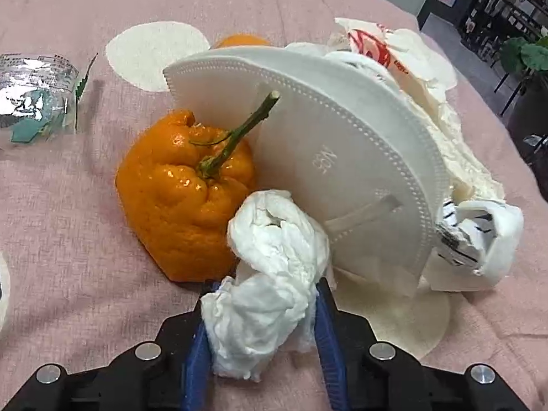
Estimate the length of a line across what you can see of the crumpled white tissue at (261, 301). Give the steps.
Physical span ≈ 6.3 cm
Edge pixels: (248, 381), (280, 190)
Apparent span = sqrt((280 - 248)^2 + (381 - 190)^2) = 194 px
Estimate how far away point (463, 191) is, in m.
0.137
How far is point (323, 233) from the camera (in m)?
0.115
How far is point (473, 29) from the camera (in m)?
3.044
